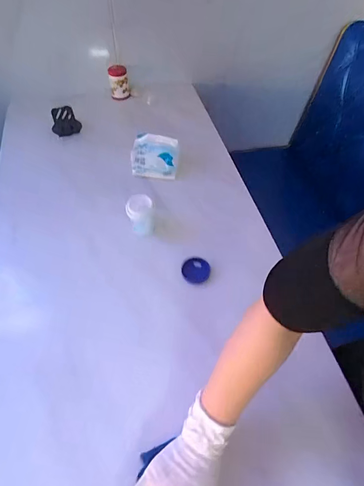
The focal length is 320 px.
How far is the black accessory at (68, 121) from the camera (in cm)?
87.3
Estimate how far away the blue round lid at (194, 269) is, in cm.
63.5
